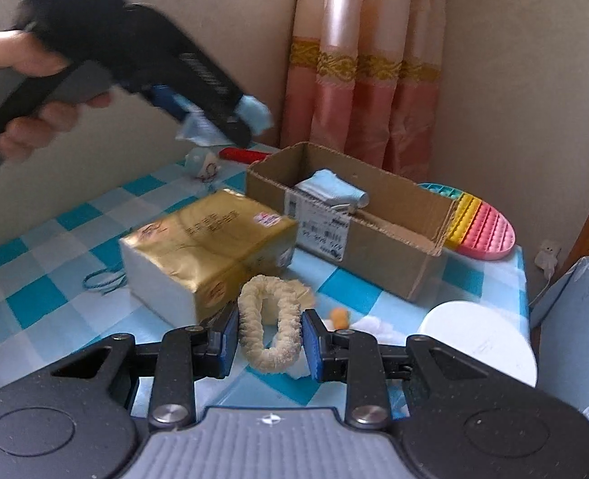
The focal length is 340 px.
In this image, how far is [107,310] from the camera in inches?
10.40

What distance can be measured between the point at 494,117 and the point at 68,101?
1.155 m

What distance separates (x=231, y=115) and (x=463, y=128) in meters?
1.068

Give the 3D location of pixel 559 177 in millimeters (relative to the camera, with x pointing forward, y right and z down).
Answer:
(874, 908, -207)

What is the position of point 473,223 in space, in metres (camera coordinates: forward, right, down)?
(0.474, 0.279, -0.025)

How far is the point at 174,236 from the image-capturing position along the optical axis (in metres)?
0.265

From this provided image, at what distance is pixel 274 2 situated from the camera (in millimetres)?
556

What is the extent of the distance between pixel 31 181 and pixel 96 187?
10.5cm

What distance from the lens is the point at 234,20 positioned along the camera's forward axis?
1.637 feet

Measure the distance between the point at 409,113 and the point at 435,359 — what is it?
2.843 ft

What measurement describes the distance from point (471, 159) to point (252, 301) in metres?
1.126

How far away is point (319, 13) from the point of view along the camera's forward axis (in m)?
0.581

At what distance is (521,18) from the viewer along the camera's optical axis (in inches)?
28.03

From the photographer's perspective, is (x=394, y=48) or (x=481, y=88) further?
(x=481, y=88)

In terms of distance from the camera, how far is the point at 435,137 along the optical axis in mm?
1066

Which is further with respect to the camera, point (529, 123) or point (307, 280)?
point (529, 123)

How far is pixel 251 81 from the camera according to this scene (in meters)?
0.616

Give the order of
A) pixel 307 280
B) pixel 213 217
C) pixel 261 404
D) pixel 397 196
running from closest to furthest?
pixel 261 404 → pixel 213 217 → pixel 307 280 → pixel 397 196

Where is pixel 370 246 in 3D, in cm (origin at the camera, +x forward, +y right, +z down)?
(32.4, 7.4, 0.7)

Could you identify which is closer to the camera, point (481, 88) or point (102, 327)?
point (102, 327)

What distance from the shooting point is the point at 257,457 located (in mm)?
46

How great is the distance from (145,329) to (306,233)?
191mm

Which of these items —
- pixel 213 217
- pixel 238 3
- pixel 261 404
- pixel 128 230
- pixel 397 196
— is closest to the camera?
pixel 261 404
